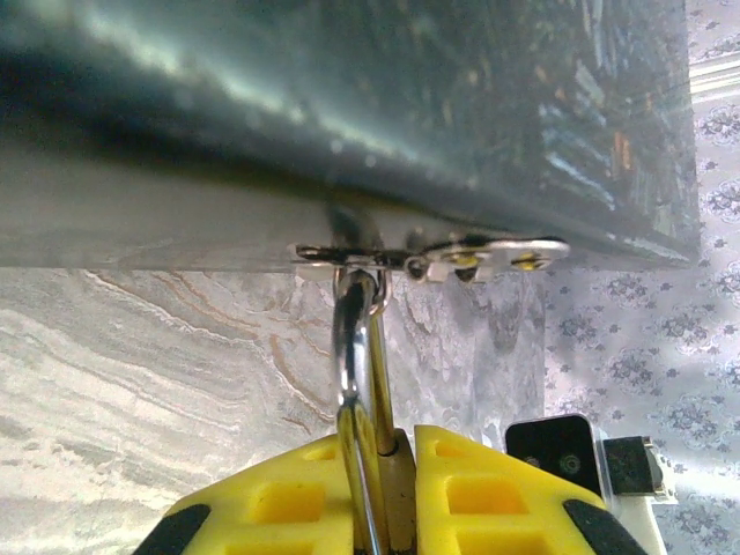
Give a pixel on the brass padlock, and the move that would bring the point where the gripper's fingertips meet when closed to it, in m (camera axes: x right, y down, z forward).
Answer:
(402, 497), offset (0.003, -0.002, -0.025)

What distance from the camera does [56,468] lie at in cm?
9.8

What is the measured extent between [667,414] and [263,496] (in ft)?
2.136

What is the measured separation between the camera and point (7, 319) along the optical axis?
0.092 m

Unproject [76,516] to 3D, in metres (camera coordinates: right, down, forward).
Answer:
(-0.068, 0.054, 0.102)

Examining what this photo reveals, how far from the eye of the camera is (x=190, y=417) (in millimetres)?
128

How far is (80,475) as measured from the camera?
102 millimetres

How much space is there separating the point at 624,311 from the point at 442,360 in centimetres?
45.6

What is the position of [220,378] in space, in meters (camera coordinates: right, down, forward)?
(-0.047, 0.031, 0.138)

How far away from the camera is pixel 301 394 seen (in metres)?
0.170

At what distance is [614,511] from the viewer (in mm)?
182

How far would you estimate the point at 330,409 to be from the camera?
185 millimetres

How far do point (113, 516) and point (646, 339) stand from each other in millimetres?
656

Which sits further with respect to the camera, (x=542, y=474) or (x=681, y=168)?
(x=681, y=168)

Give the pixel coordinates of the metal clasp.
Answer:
[463, 254]

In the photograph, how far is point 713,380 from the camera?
0.556 meters

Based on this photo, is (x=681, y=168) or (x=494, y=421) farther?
(x=494, y=421)

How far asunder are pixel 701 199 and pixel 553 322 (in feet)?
0.857

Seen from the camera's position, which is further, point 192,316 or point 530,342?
point 530,342
